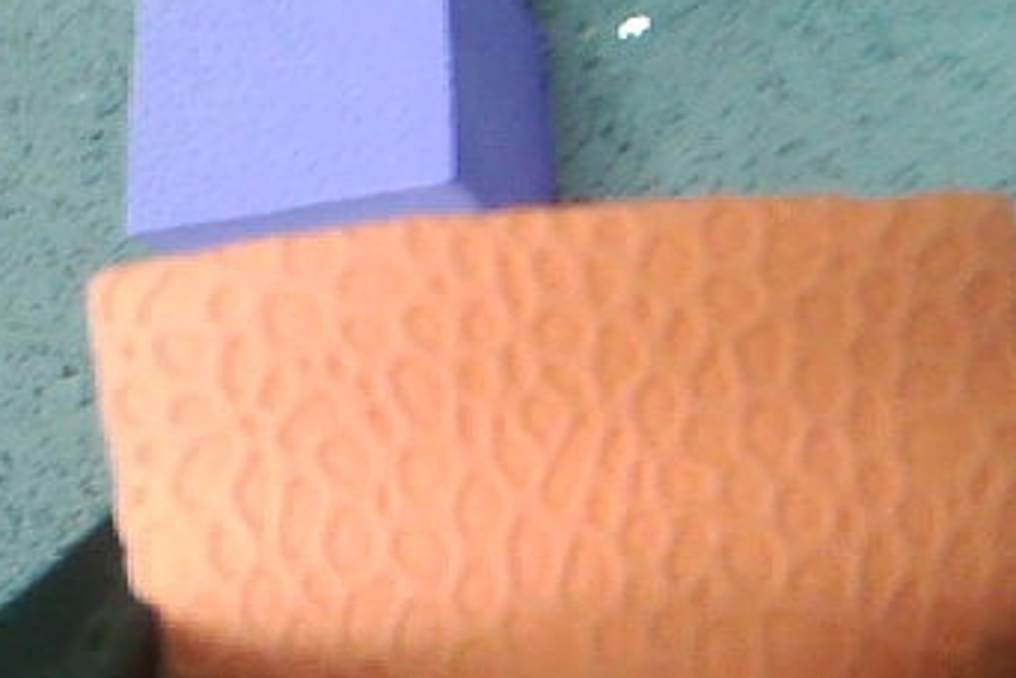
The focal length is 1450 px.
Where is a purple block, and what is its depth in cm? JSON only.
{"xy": [328, 66], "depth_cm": 25.0}
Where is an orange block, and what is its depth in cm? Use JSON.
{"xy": [562, 450], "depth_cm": 8.9}
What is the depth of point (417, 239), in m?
0.090
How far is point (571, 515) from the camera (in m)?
0.089
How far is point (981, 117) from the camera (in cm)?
27.6
